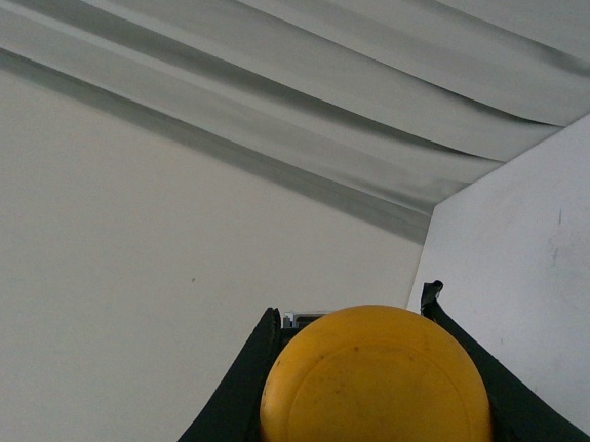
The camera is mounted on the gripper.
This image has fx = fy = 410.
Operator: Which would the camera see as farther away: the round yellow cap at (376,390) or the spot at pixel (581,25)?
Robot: spot at pixel (581,25)
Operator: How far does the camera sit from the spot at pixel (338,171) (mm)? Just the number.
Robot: 836
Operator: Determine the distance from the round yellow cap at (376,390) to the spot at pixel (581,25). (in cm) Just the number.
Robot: 45.8
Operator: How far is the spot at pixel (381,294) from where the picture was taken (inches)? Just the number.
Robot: 32.8
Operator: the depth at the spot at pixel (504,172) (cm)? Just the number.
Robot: 65.0
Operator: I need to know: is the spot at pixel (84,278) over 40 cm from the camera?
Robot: yes
